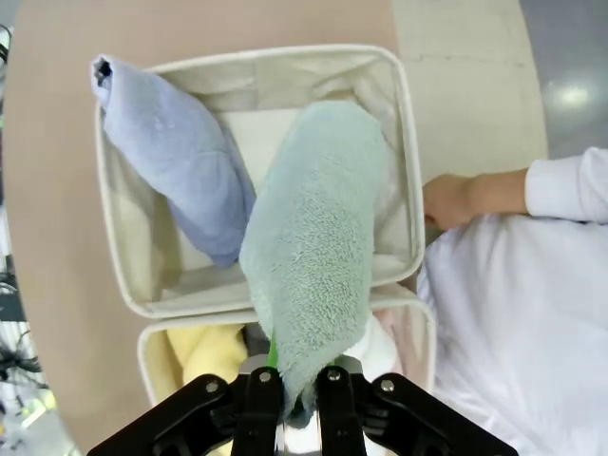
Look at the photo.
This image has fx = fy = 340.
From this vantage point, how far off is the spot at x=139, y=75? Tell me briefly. 22.0 centimetres from the camera.
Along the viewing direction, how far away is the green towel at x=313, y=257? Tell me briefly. Maybe 12.4 centimetres.
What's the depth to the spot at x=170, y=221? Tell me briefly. 39.0 centimetres, roughly.
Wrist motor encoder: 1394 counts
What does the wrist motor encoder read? 1394 counts
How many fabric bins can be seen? There are two fabric bins.
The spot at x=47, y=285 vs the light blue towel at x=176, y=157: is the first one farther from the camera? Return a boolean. True
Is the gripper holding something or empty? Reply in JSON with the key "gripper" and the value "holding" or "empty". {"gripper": "holding"}
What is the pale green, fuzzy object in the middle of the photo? A towel
